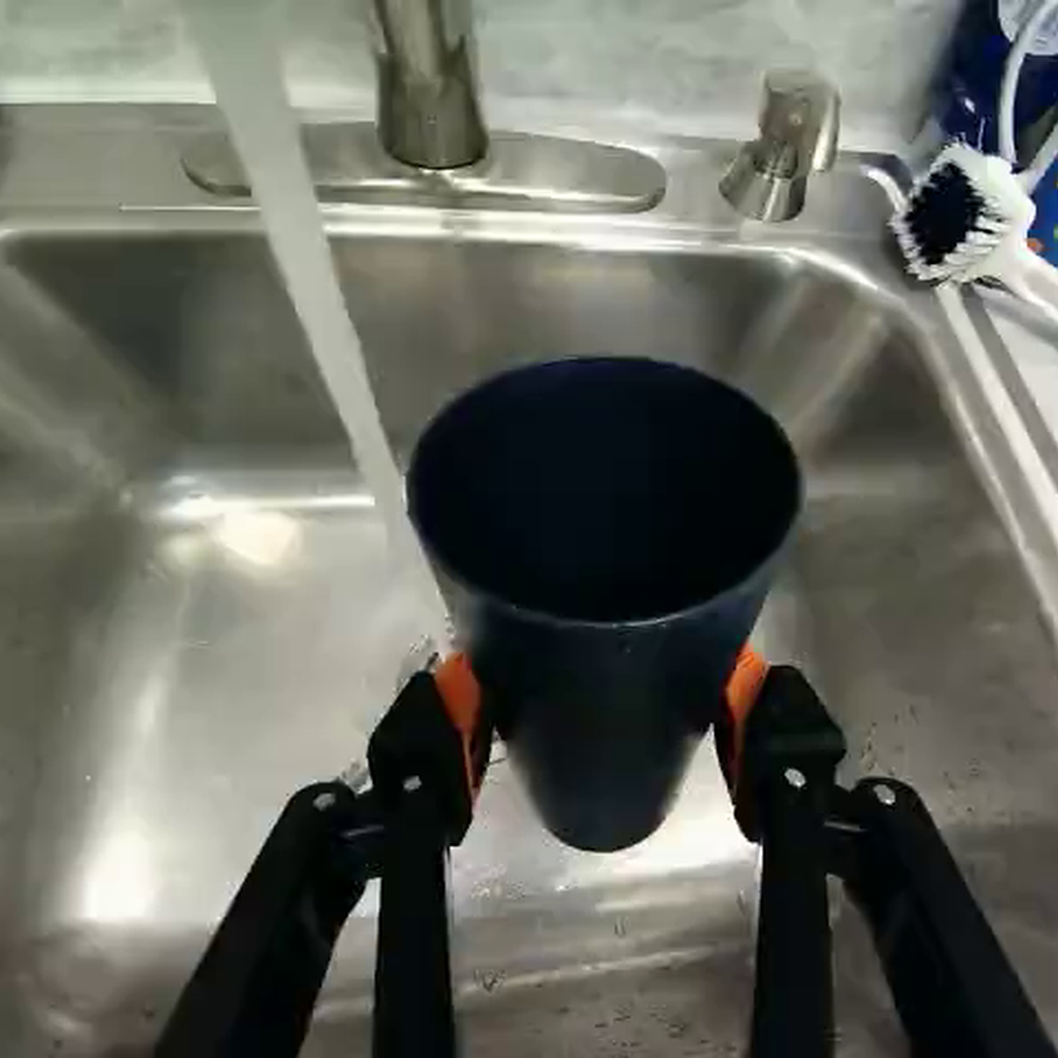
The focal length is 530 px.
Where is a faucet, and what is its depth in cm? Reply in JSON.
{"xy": [430, 89], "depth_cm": 24.2}
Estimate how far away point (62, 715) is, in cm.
30.5
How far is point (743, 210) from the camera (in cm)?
31.9
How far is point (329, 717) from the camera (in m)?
0.375
